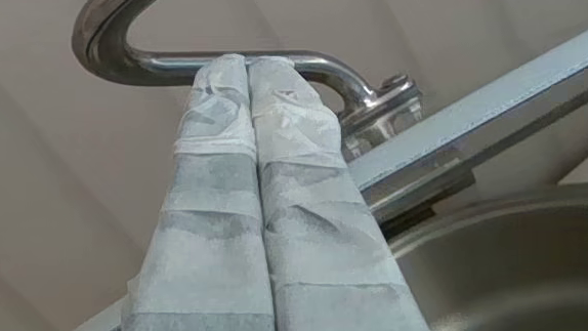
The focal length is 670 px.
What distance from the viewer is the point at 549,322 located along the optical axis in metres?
0.437

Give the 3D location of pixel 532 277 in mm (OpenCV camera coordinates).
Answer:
(141, 66, 433)

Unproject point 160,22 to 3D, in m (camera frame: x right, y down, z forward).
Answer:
(-0.078, -0.084, 0.382)

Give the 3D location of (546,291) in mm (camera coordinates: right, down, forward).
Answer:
(150, 75, 435)

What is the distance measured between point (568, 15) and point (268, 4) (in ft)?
0.788

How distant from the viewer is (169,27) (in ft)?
1.268

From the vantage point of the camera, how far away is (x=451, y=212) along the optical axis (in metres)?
0.422

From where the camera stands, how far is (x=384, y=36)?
1.495 feet

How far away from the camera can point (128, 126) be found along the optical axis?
1.303 feet

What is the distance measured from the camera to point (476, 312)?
1.462 feet

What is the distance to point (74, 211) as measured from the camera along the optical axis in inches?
15.82

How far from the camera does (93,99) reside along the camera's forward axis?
1.251 feet

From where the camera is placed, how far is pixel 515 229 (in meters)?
0.417
